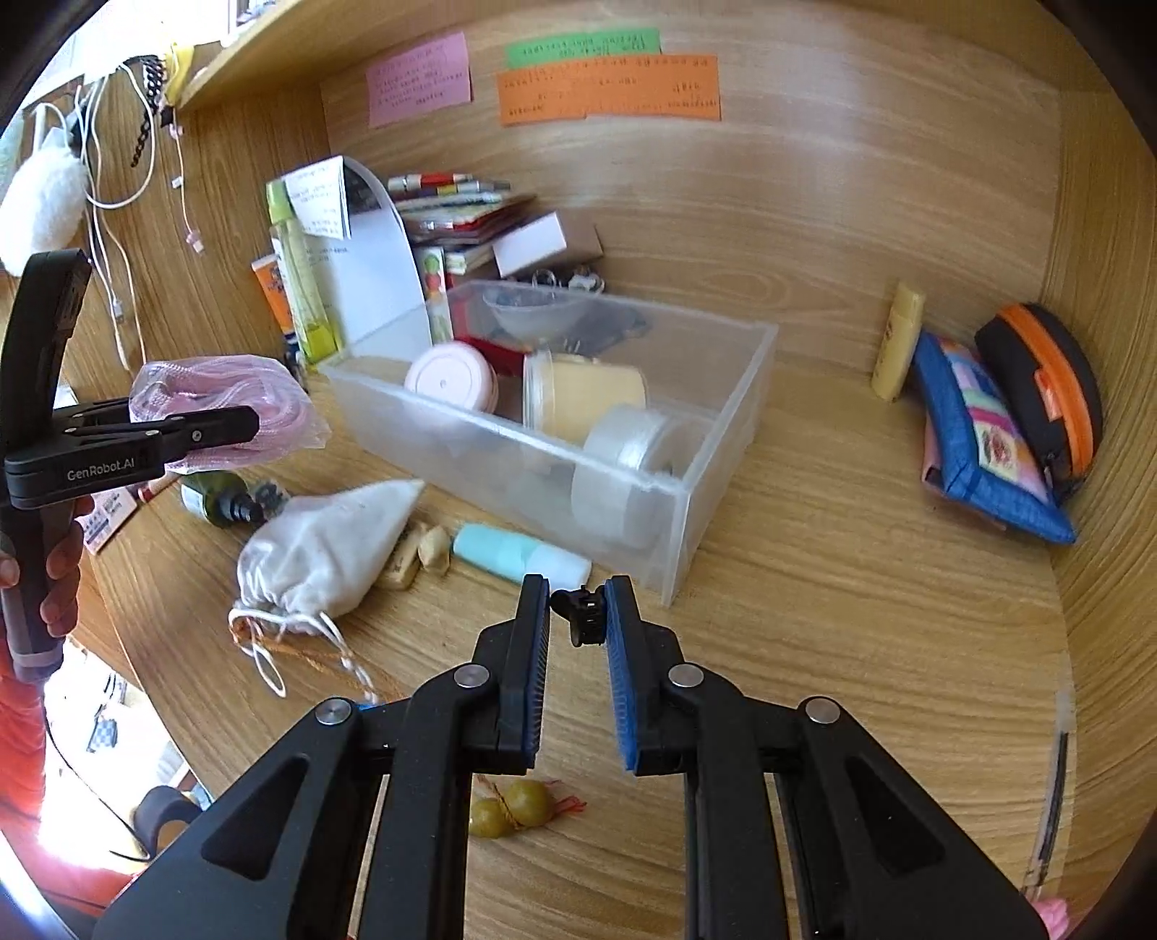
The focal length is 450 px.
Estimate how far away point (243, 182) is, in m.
0.314
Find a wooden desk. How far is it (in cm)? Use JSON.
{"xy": [831, 578], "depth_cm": 20.2}
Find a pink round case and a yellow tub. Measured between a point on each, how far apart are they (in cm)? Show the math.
Pink round case: at (449, 377), depth ≈ 27.6 cm
Yellow tub: at (586, 390), depth ≈ 23.1 cm
Gap in the image plane ≈ 8.9 cm
Depth gap = 27.6 − 23.1 = 4.5 cm
Total distance = √(gap in the image plane² + depth gap²) = √(8.9² + 4.5²) = 10.0 cm
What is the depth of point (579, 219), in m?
0.378
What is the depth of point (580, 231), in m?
0.354
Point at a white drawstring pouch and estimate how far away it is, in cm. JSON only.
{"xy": [325, 549], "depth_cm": 18.8}
